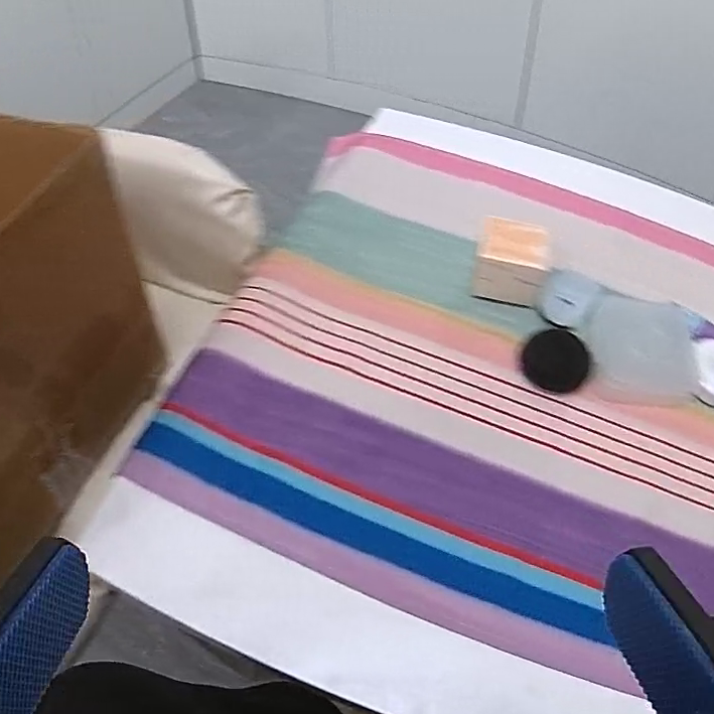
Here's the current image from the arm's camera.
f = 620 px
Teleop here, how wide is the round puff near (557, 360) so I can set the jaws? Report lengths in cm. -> about 5.2cm
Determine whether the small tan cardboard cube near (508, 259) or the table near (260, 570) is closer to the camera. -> the table
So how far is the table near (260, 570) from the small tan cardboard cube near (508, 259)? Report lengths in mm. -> about 276mm
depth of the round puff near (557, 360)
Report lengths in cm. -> about 42.8cm
